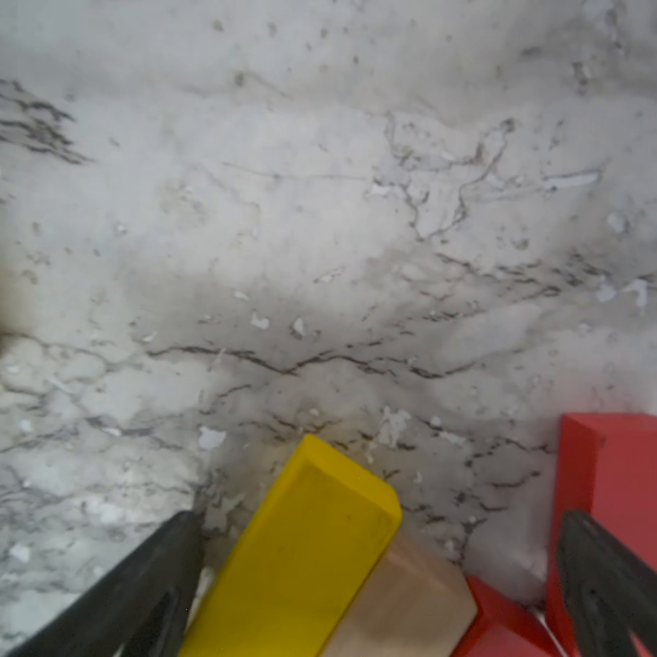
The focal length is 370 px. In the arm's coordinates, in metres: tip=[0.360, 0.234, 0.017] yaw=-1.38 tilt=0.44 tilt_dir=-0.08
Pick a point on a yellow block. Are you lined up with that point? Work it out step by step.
Yellow block: pixel (315, 539)
Going straight down, the gripper lands at: (372, 536)
Error right in the image ≈ -0.014 m
Error up in the image ≈ 0.005 m
Image right, in the arm's axes = (cos(yaw), sin(yaw)) = (cos(-1.38), sin(-1.38)) = (0.190, -0.982)
Image up, in the arm's axes = (-sin(yaw), cos(yaw)) = (0.982, 0.190)
Move = error right * image right + error up * image up = -0.014 * (0.190, -0.982) + 0.005 * (0.982, 0.190) = (0.002, 0.015) m
Target = tip + move = (0.360, 0.234) + (0.002, 0.015) = (0.362, 0.249) m
Distance to move = sqrt(0.002^2 + 0.015^2) = 0.015 m
Lined up (within 0.02 m)? 0.015 < 0.02, so yes
